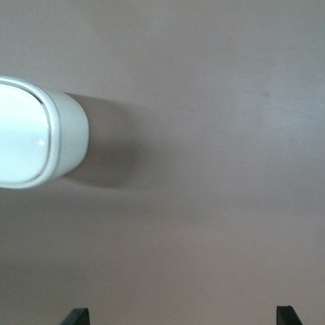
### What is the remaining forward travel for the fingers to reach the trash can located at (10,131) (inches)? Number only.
8.8

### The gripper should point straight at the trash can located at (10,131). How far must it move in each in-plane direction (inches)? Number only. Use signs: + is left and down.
(8.6, -4.0)

